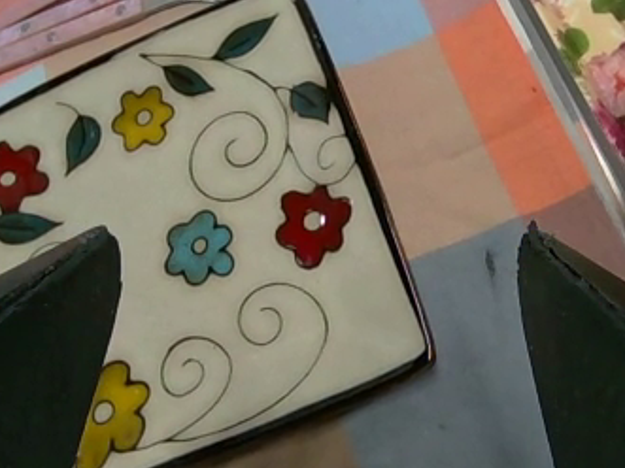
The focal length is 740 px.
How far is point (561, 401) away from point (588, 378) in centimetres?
1.4

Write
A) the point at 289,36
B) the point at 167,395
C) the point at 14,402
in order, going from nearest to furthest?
the point at 14,402 < the point at 167,395 < the point at 289,36

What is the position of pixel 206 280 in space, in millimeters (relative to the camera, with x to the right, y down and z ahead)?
(-49, 21, 349)

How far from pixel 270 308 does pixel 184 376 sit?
0.049m

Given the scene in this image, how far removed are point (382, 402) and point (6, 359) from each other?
232mm

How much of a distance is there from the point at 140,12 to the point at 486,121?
205 millimetres

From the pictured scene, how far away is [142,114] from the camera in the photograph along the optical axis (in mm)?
384

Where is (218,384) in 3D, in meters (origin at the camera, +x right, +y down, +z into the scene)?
(-0.041, 0.065, 0.332)

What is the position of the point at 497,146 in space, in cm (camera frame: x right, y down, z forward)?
(8.3, -4.0, 32.7)

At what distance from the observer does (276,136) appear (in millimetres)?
355

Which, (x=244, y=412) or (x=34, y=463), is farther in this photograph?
(x=244, y=412)

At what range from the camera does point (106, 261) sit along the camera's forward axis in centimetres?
14.2

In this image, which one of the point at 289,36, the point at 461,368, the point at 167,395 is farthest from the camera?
the point at 289,36

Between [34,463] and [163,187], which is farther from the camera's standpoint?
[163,187]

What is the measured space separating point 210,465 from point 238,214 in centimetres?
11.1

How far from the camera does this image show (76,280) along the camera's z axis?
126 millimetres

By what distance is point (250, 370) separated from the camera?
0.329 metres

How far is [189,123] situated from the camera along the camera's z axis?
0.374 m

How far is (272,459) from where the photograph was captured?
324mm

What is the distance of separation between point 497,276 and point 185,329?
142 millimetres

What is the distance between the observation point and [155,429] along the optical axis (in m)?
0.333

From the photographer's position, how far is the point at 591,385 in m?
0.109

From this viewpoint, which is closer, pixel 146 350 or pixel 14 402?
pixel 14 402
